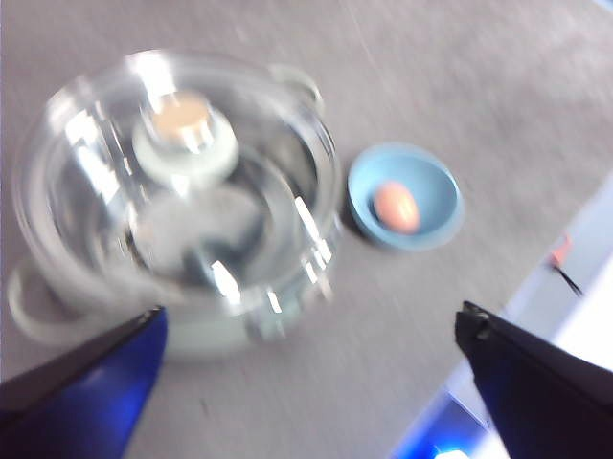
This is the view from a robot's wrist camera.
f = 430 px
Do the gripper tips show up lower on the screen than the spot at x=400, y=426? no
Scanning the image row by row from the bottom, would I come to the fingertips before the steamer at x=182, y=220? yes
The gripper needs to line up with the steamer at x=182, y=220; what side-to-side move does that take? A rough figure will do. left by 13 centimetres
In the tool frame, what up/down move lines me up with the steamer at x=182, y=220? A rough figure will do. down by 7 centimetres
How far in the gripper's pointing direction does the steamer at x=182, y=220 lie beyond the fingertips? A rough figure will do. 30 centimetres
